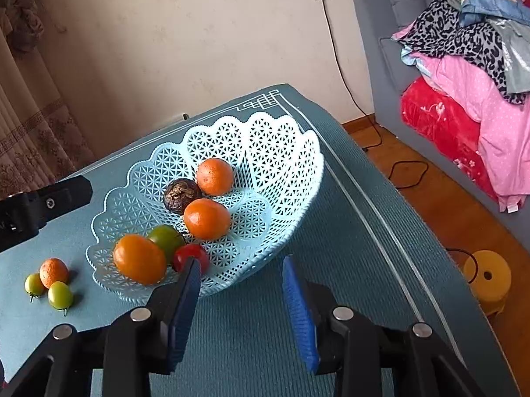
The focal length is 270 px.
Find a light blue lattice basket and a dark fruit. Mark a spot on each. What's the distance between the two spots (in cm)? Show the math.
Light blue lattice basket: pixel (277, 163), depth ≈ 26.0 cm
Dark fruit: pixel (182, 190), depth ≈ 26.8 cm
Difference in the image plane ≈ 9.8 cm
Depth difference = 26.8 − 26.0 = 0.8 cm
Total distance = √(difference in the image plane² + depth difference²) = √(9.8² + 0.8²) = 9.8 cm
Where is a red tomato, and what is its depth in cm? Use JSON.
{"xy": [191, 249], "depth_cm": 20.7}
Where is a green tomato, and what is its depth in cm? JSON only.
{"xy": [60, 295], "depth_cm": 22.0}
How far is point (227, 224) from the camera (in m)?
0.226
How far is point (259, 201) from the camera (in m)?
0.257
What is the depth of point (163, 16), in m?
1.104
